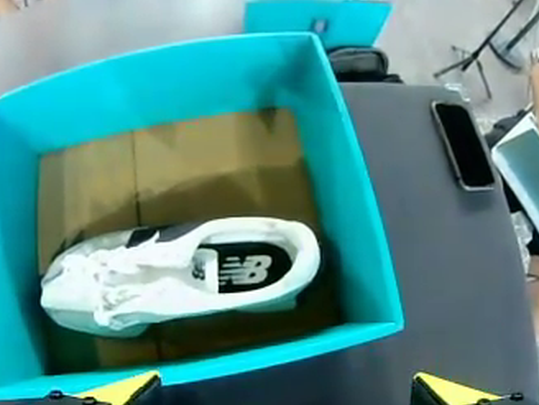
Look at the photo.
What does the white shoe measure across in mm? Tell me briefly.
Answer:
Maybe 80 mm.
